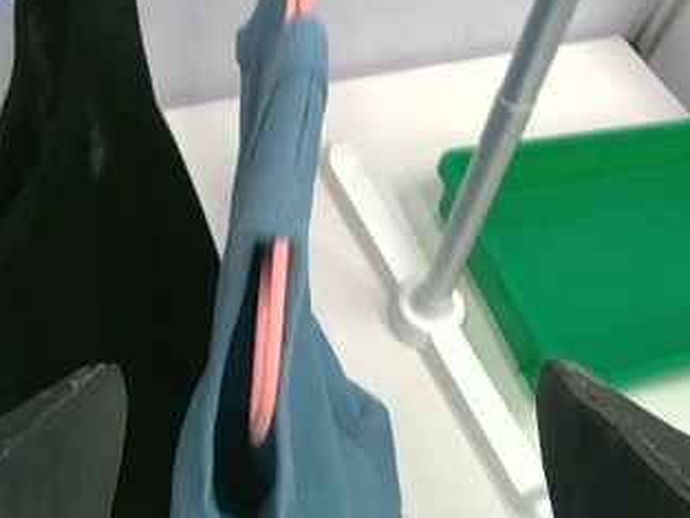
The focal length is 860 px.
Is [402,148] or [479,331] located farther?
[402,148]

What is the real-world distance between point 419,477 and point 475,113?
416mm

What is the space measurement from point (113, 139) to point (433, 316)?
34.4cm

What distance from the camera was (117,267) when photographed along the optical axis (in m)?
0.43

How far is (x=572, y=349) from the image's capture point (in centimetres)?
73.4

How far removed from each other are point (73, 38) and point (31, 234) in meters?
0.09

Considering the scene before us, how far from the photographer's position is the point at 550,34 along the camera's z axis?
0.47 meters

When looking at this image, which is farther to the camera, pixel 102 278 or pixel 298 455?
pixel 298 455

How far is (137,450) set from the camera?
478mm

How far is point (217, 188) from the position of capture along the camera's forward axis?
767mm

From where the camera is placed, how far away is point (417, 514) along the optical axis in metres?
0.62

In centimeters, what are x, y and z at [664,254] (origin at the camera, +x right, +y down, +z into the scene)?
(30.2, -0.4, 82.2)

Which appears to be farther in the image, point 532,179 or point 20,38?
point 532,179

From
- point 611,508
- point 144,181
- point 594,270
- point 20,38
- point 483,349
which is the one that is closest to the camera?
point 611,508

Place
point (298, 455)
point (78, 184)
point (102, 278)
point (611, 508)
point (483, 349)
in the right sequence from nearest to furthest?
point (611, 508) → point (78, 184) → point (102, 278) → point (298, 455) → point (483, 349)

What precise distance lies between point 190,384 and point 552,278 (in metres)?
0.38

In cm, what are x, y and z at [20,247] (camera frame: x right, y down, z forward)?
(-13.0, -0.4, 34.2)

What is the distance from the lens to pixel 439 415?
2.195 feet

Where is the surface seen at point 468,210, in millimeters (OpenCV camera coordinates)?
(84, -33, 591)

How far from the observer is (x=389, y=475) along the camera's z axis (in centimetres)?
62.1

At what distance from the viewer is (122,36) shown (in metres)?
0.40

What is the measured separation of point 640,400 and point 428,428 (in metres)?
0.19

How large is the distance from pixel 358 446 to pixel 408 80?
43.8 centimetres
